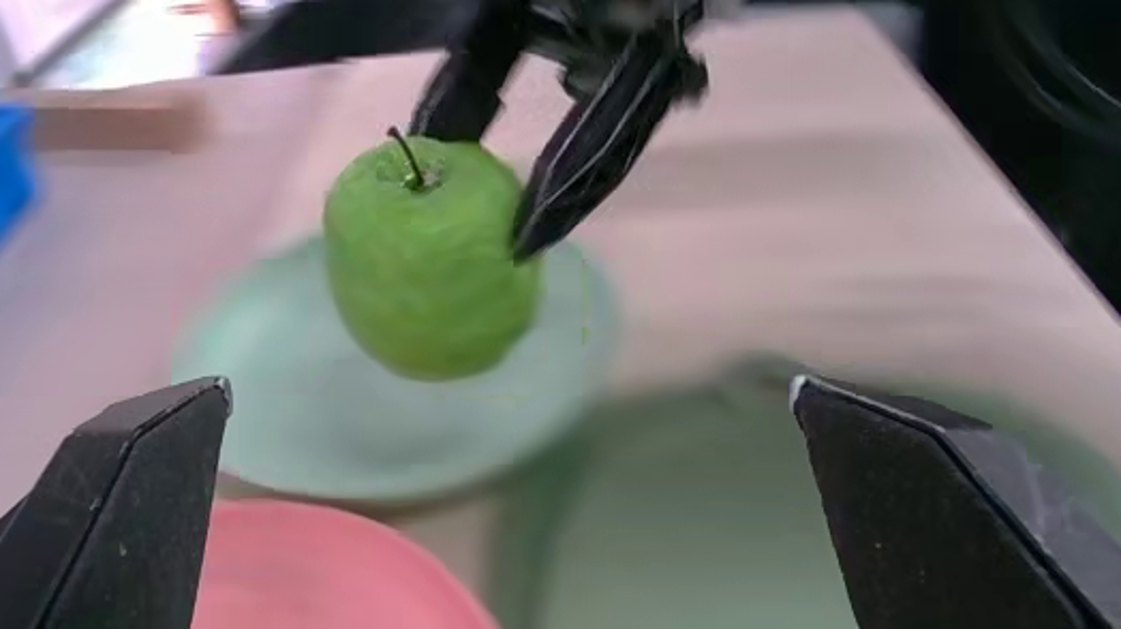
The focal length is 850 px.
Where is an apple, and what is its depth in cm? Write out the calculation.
Location: (433, 296)
Endpoints: (401, 136), (460, 377)
Size in the image = √((460 − 401)² + (377 − 136)²) = 248 px
Real size ≈ 7.8 cm
Depth = focal length × real size / size in the image = 850 × 7.8 / 248 = 26.7 cm
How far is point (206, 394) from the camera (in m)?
0.096
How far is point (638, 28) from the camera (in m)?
0.249
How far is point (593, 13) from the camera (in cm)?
25.9
